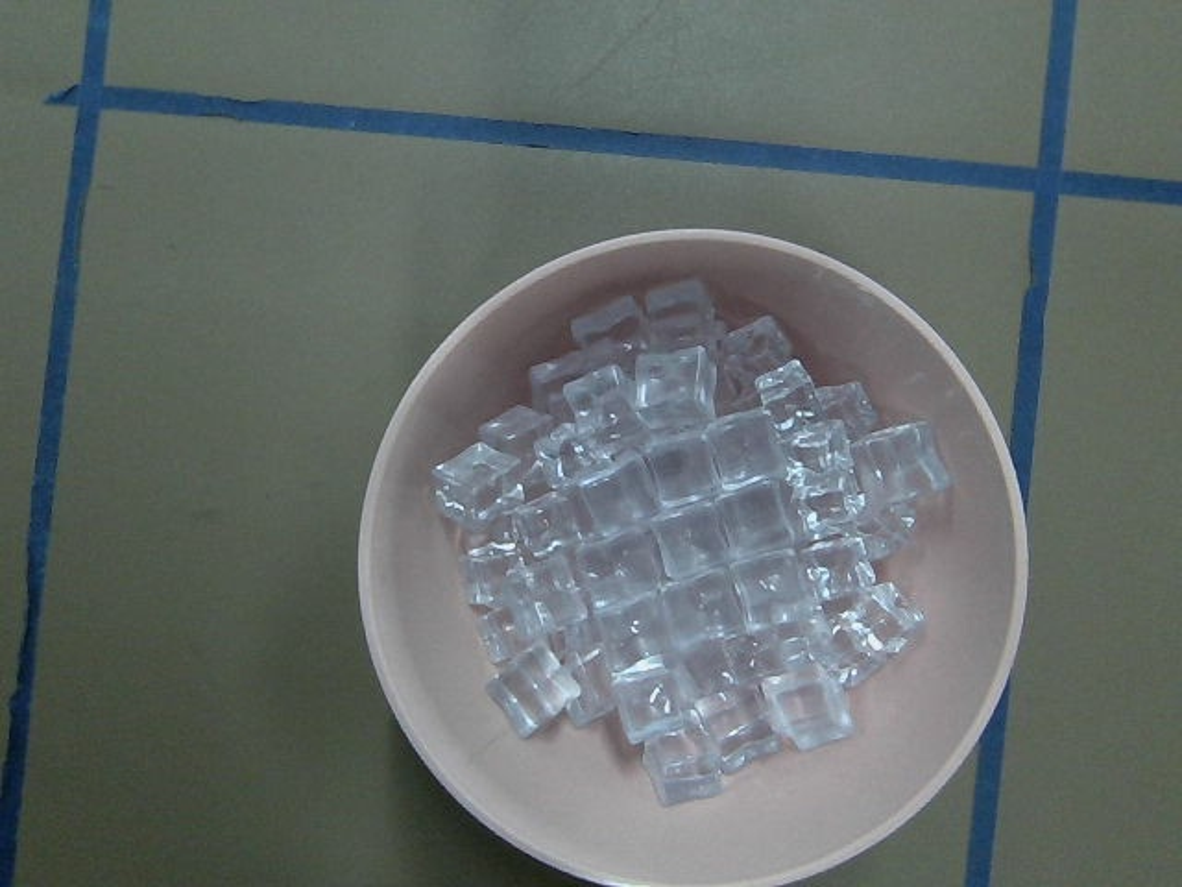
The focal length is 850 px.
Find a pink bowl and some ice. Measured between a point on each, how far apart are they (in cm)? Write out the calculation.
Pink bowl: at (564, 793), depth ≈ 29.5 cm
Ice: at (530, 688), depth ≈ 30.9 cm
Difference in the image plane ≈ 3.4 cm
Depth difference = 30.9 - 29.5 = 1.4 cm
Total distance = sqrt(difference in the image plane^2 + depth difference^2) = sqrt(3.4^2 + 1.4^2) = 3.7 cm
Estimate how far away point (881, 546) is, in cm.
30.5
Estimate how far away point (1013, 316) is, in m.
0.35
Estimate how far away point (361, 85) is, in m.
0.36
